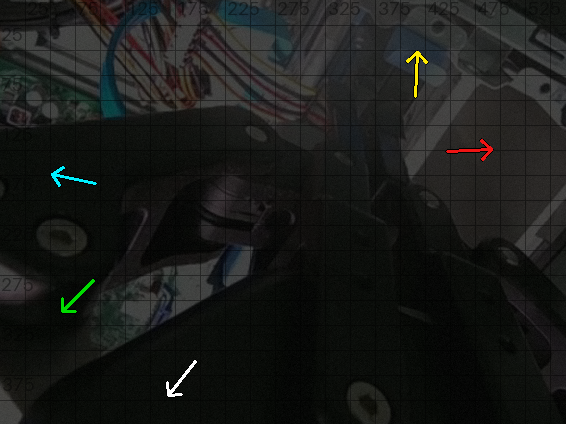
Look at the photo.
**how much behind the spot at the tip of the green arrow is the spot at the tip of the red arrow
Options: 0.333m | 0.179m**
0.179m

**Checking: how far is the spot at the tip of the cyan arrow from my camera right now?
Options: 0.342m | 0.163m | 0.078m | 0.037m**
0.078m

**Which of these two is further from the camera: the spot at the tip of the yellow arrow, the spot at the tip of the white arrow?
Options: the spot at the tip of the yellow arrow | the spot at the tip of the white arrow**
the spot at the tip of the yellow arrow

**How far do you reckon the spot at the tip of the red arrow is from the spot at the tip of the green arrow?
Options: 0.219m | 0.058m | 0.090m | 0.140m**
0.219m

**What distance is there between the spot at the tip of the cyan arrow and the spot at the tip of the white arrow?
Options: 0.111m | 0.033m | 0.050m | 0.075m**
0.033m

